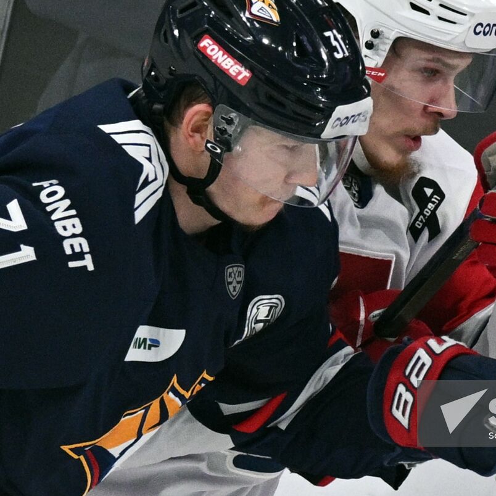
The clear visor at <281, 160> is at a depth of 5.3 feet.
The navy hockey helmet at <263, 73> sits 5.1 feet from the camera.
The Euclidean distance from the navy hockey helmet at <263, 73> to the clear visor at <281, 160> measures 0.4 feet.
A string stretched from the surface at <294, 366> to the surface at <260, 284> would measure 0.5 feet.
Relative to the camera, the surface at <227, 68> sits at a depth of 5.1 feet.
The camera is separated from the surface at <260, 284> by 5.6 feet.
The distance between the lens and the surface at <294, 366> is 6.0 feet.
